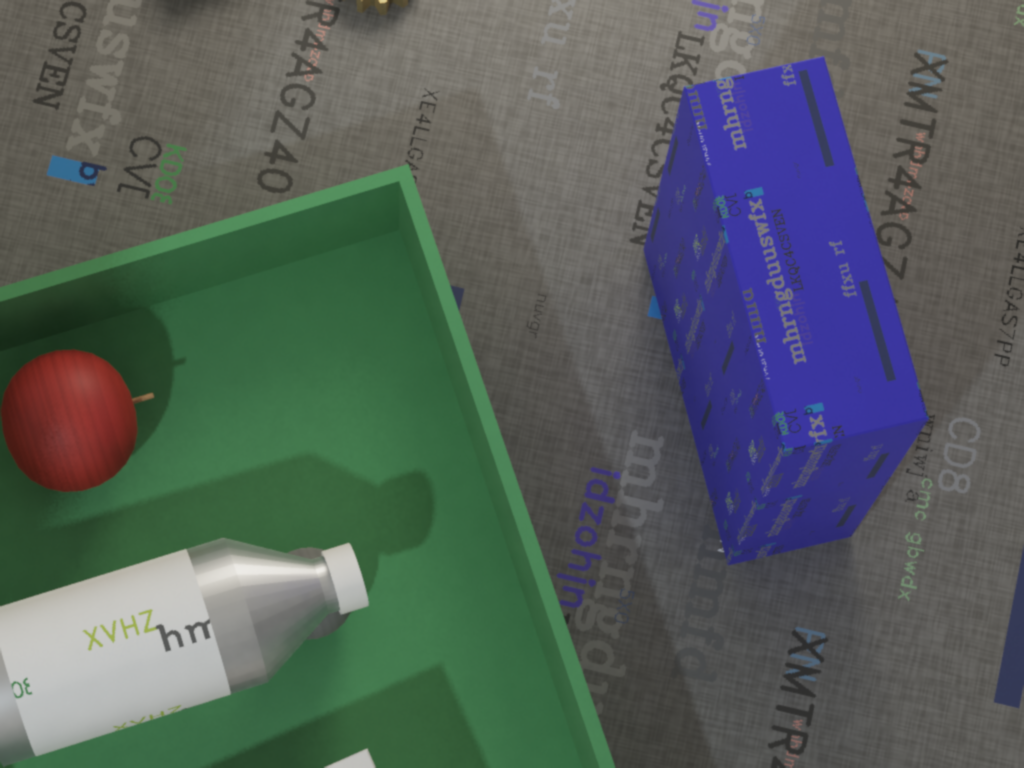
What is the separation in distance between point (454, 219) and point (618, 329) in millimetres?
98

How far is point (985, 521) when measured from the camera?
4.721 feet

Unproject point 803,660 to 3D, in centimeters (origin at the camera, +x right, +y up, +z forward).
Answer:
(13.9, -13.2, 141.8)

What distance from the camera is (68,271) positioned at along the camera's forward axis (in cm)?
137.8

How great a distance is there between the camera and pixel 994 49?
1505 mm

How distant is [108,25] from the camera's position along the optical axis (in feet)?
4.896

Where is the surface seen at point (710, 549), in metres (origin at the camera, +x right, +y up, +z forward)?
(0.095, -0.079, 1.431)

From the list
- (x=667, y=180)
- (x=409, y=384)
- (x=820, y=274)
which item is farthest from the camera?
(x=409, y=384)

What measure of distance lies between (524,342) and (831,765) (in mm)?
252

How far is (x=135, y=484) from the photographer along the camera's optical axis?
1426 millimetres

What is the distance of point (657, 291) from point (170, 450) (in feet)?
0.815

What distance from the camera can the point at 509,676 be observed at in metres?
1.408

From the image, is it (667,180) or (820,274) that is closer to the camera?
(820,274)

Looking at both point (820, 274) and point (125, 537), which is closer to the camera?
point (820, 274)

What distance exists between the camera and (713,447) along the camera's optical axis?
1.392 meters

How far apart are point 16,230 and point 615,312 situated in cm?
29.6

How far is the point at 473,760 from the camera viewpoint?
4.581ft
